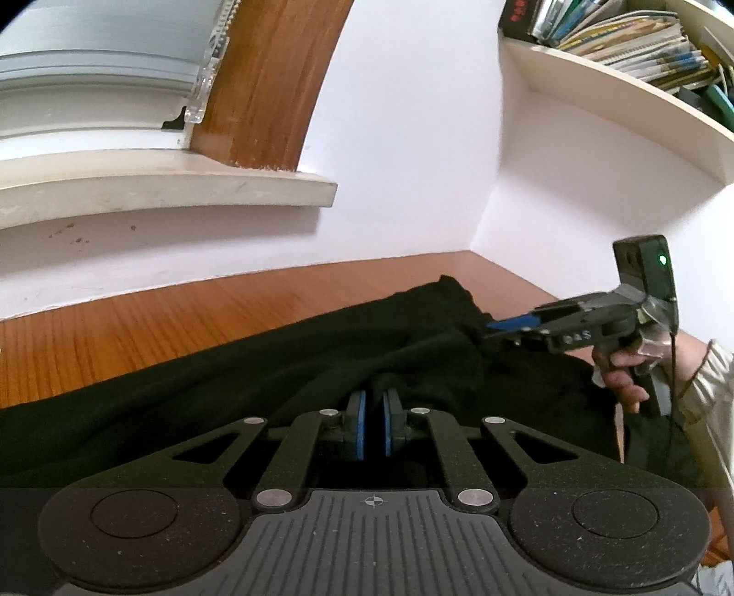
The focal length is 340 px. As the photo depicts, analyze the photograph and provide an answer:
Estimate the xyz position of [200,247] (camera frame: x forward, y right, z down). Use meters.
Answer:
(0.287, -0.159, -0.058)

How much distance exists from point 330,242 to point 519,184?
0.542 meters

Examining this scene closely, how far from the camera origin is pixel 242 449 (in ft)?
0.243

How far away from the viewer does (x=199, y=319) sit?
0.253 meters

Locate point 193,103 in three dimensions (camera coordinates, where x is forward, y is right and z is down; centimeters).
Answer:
(24.3, -16.6, -19.0)

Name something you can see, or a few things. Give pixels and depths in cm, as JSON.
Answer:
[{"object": "bookshelf", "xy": [597, 78], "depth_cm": 41.6}]

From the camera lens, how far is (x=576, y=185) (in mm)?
651

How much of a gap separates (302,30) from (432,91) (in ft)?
0.870

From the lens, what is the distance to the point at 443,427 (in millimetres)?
89

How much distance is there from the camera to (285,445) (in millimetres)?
78

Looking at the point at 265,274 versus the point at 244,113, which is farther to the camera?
the point at 265,274

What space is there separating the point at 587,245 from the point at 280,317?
697mm

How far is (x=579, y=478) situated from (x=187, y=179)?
0.266 m

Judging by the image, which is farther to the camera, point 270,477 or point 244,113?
point 244,113

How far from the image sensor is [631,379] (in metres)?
0.242

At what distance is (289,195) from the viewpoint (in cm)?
29.4

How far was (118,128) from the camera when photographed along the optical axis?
23.0 cm
